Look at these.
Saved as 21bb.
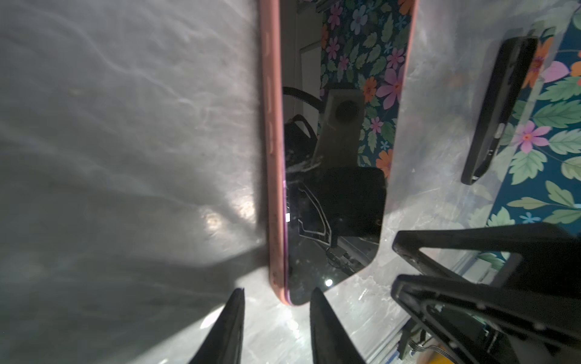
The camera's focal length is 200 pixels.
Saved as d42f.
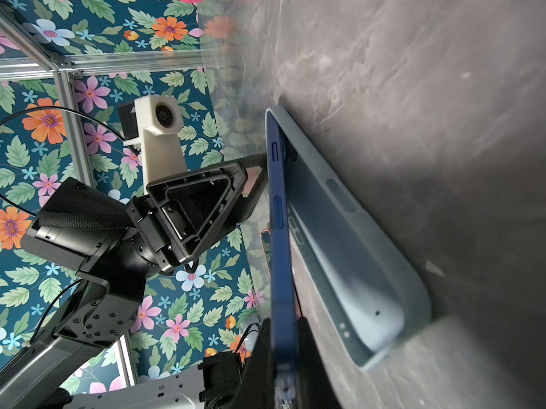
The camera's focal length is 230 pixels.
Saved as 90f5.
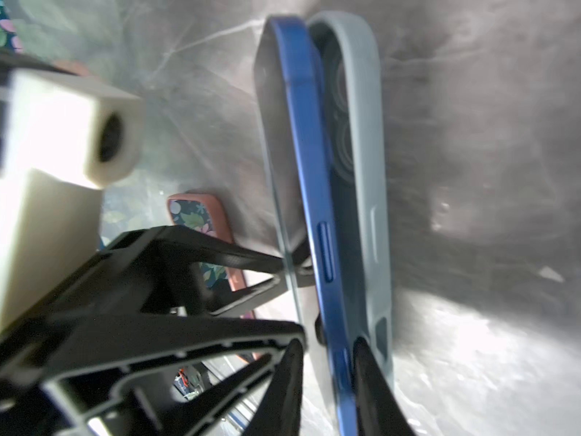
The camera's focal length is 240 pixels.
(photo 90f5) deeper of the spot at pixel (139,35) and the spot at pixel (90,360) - The spot at pixel (139,35)
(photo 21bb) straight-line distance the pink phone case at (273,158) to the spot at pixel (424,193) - 0.192 metres
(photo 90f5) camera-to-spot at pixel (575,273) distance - 0.064 metres
